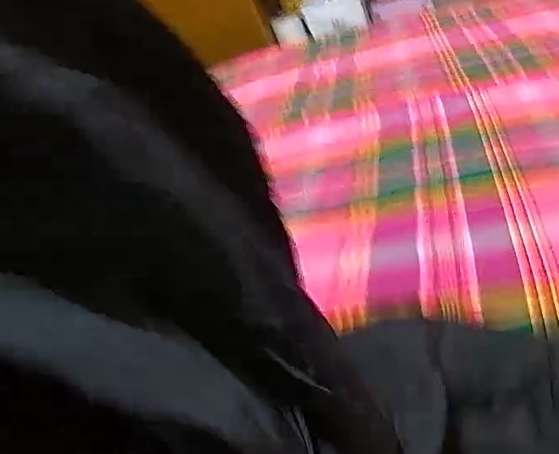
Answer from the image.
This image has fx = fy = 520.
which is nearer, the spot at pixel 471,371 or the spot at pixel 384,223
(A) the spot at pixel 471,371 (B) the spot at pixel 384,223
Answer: A
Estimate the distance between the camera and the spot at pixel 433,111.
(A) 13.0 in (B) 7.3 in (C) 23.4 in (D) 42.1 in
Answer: C
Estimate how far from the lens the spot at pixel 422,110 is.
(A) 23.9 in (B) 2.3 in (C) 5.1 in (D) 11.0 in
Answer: A
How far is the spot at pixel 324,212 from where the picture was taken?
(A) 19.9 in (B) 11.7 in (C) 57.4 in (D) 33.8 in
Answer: A
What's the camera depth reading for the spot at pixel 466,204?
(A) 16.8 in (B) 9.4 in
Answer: A
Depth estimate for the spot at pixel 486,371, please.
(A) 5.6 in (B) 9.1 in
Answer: B
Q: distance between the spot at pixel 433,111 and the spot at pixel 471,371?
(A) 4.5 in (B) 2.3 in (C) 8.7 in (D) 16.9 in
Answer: D
